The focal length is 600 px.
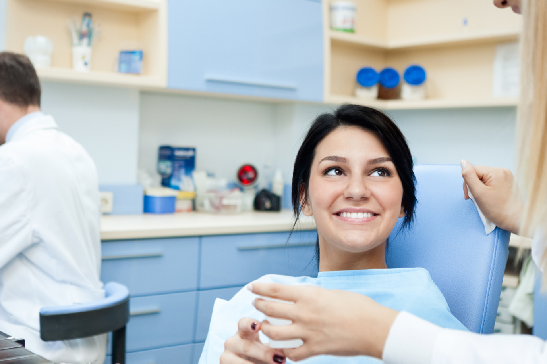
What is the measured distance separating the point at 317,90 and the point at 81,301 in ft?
6.11

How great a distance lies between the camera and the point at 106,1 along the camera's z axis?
2548mm

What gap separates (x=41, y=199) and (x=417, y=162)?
234 centimetres

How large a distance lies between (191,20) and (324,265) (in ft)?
5.78

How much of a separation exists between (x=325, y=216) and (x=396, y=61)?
9.22ft

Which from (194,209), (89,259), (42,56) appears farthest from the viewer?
(194,209)

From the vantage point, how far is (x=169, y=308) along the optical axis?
7.88ft

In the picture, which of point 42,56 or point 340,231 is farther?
point 42,56

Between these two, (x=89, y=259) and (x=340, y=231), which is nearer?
(x=340, y=231)

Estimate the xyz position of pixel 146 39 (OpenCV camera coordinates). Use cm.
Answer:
(-60, -67, 279)

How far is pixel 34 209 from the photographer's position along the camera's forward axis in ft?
5.43

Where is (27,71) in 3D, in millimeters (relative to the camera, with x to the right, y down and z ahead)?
(-822, -369, 1953)

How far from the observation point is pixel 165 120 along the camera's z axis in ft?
10.1

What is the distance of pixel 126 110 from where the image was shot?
2815mm

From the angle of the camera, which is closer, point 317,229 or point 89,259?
point 317,229

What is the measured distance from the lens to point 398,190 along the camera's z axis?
4.02ft

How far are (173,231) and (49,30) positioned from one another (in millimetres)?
1072

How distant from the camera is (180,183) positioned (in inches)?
118

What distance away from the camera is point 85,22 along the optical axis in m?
2.61

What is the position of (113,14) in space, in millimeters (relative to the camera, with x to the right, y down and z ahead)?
(-754, -786, 2783)

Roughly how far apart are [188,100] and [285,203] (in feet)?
2.59

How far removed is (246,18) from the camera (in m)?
2.91

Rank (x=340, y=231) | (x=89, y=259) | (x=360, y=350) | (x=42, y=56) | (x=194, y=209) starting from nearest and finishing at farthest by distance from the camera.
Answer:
(x=360, y=350)
(x=340, y=231)
(x=89, y=259)
(x=42, y=56)
(x=194, y=209)
